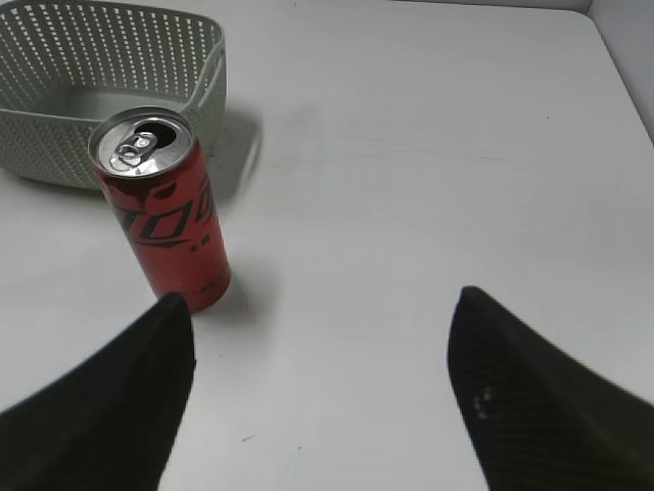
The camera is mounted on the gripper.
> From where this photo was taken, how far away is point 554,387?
about 0.079 meters
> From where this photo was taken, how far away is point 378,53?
about 0.556 meters
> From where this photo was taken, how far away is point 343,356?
about 0.335 meters
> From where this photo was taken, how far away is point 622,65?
about 0.544 meters
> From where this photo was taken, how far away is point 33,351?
about 0.334 meters
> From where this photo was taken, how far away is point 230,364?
about 0.330 meters
